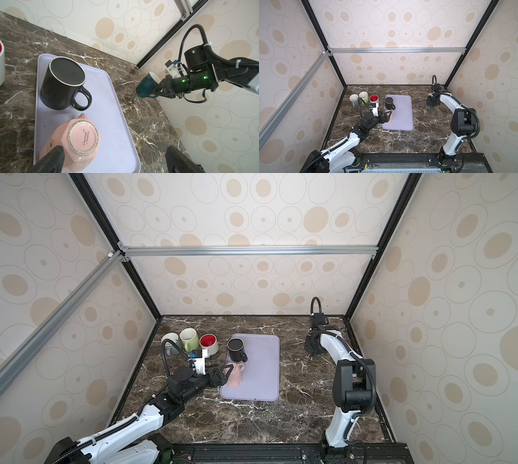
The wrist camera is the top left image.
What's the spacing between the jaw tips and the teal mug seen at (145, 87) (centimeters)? Around 43.5 centimeters.
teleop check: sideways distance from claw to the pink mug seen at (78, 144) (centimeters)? 5.0 centimeters left.
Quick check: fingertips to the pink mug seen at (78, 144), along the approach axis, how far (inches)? Around 1.6 inches.
